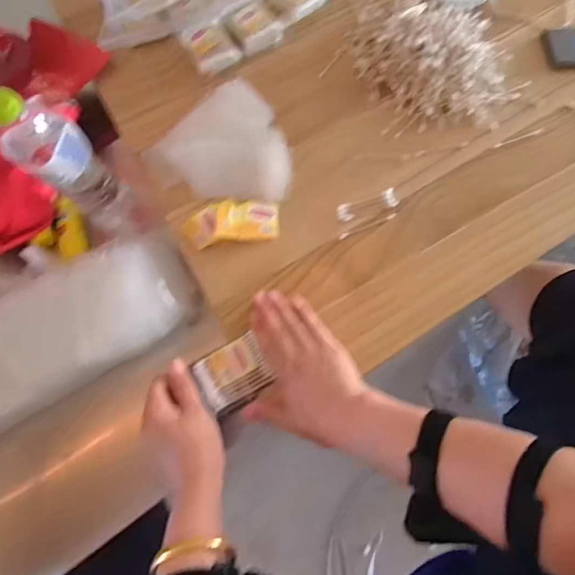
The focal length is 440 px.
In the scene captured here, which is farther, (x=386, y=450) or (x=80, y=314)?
(x=80, y=314)

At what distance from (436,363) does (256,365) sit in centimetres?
60.9

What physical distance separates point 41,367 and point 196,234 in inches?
8.58

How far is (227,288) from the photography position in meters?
0.55

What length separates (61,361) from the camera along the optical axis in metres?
0.54

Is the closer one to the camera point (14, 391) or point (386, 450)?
point (386, 450)

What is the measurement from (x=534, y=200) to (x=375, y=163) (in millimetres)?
209

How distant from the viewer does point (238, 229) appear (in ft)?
1.74

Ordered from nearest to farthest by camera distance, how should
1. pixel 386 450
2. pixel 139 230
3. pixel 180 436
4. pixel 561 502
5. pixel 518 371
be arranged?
pixel 561 502
pixel 386 450
pixel 180 436
pixel 518 371
pixel 139 230

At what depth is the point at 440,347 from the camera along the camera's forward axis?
0.98 m

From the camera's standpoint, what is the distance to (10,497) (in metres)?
0.59

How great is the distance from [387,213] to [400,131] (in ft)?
0.39

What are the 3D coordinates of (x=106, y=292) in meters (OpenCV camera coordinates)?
(-0.206, 0.001, 0.548)

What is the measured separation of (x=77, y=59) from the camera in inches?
24.45

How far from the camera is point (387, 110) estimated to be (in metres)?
0.55

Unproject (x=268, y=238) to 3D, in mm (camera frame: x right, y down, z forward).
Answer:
(-20, -63, 540)

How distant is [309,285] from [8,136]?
34.8 centimetres

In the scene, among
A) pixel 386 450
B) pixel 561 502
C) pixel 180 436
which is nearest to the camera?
pixel 561 502

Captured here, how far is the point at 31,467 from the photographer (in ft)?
2.40

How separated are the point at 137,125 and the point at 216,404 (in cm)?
38.5

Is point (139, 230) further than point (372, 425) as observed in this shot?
Yes

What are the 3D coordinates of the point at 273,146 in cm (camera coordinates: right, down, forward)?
(-1.6, -18.1, 54.6)

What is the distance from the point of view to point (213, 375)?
0.50 meters
